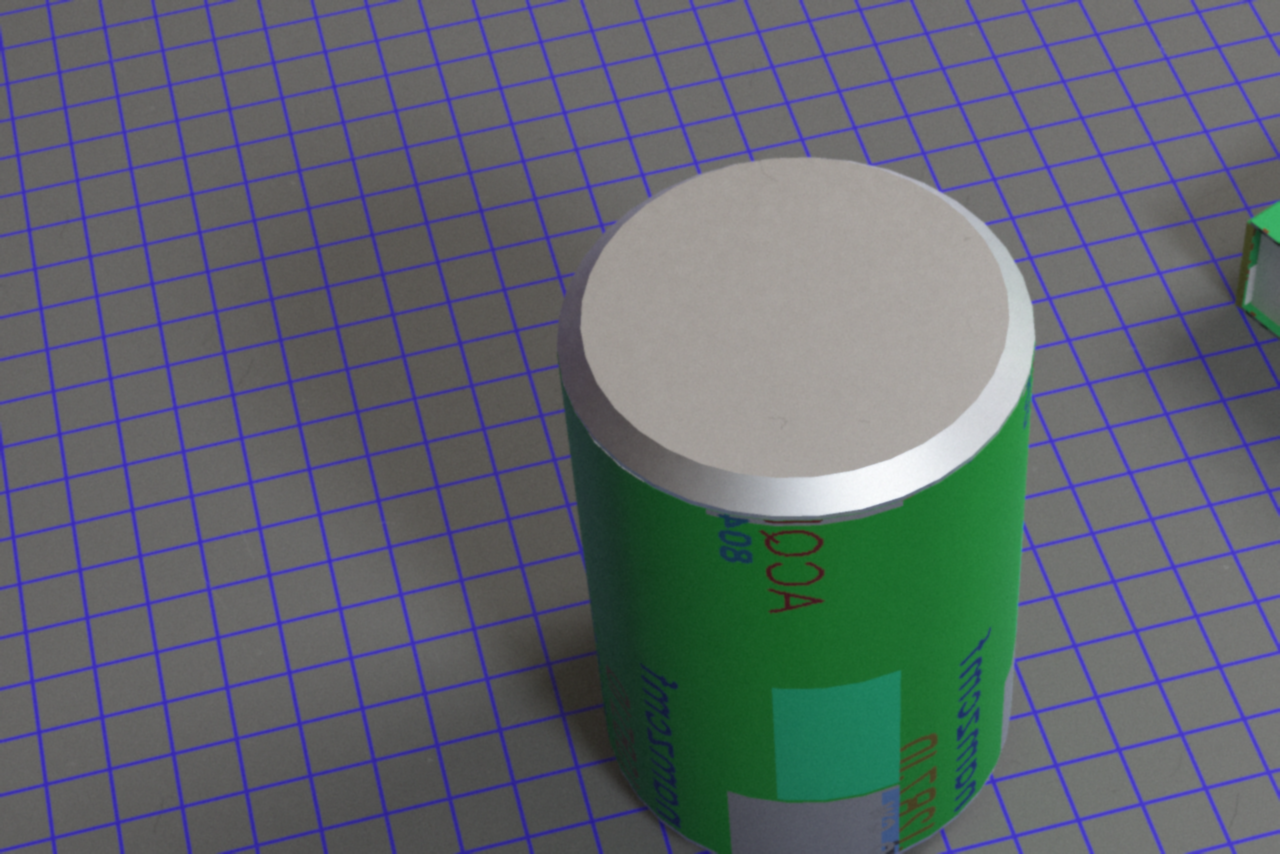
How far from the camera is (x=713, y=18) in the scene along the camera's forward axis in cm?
64.3

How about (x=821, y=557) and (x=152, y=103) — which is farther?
(x=152, y=103)

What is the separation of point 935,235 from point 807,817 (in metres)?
0.10

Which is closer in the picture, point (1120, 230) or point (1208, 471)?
point (1208, 471)

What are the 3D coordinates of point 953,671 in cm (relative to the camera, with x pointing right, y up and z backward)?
(5.1, -4.0, -46.4)

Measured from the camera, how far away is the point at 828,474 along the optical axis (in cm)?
41.7

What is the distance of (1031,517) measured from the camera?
21.56 inches

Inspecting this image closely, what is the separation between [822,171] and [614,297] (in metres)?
0.04

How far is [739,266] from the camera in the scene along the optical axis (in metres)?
0.45

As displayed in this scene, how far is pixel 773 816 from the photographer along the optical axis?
1.586 ft

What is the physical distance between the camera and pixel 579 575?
54.6 cm

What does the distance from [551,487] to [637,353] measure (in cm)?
12.8

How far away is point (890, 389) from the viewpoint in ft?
1.40

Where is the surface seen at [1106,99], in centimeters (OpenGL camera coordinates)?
(10.1, 7.1, -61.8)

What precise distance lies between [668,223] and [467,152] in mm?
176

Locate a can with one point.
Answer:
[801, 501]

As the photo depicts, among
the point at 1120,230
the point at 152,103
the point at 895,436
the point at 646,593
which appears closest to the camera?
the point at 895,436

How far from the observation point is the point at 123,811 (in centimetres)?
51.8
